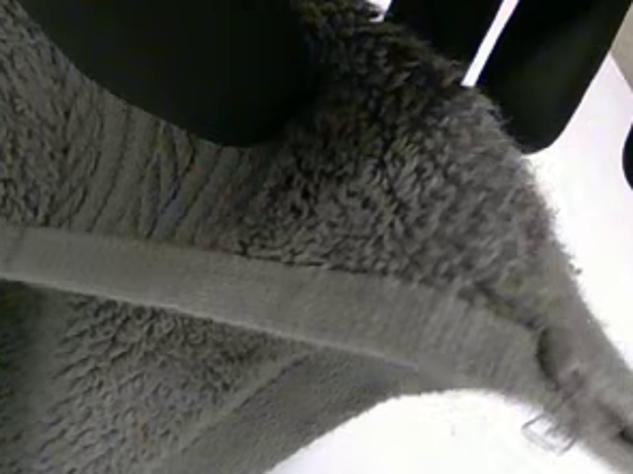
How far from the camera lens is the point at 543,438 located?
0.34 metres

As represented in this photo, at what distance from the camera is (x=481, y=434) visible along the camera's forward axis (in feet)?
1.04

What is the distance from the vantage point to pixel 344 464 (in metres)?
0.27

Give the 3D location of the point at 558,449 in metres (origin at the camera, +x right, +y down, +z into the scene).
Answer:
(0.101, 0.088, 0.350)

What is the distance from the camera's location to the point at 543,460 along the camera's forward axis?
0.34 metres

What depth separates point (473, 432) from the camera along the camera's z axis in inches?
12.38

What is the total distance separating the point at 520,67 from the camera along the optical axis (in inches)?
4.92

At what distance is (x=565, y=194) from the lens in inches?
17.74

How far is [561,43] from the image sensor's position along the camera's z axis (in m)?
0.12

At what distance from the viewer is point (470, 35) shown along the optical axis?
130 millimetres
